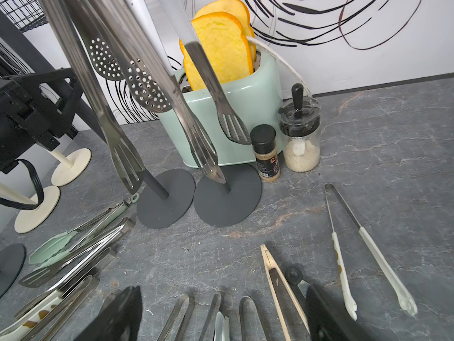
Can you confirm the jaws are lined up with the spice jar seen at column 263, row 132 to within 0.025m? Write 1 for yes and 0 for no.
0
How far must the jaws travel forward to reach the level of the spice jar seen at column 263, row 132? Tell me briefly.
0.261m in the pointing direction.
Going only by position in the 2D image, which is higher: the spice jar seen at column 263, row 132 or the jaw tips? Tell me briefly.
In the 2D image, the spice jar seen at column 263, row 132 appears higher than the jaw tips.
